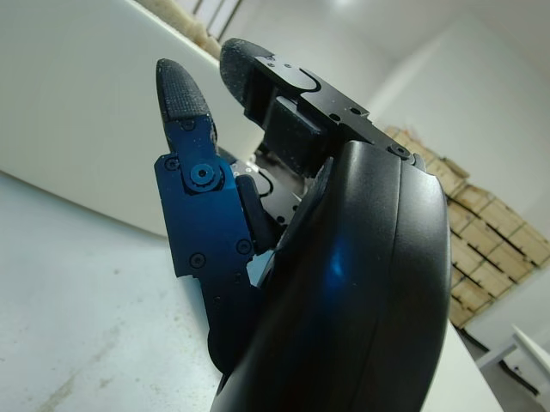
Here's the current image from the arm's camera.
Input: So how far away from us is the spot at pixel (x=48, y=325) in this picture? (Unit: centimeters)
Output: The spot at pixel (x=48, y=325) sits about 14.5 centimeters away.
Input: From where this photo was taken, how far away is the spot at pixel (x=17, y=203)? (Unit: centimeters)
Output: It's 18.7 centimeters away.
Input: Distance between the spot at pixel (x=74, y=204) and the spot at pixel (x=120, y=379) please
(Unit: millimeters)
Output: It comes to 147 millimeters.
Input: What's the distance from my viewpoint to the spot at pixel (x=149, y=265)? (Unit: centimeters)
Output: Maybe 22.0 centimeters.
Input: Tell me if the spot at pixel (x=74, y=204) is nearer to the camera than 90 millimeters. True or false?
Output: False
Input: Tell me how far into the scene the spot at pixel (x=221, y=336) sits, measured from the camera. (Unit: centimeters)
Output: It's about 6.7 centimeters away.
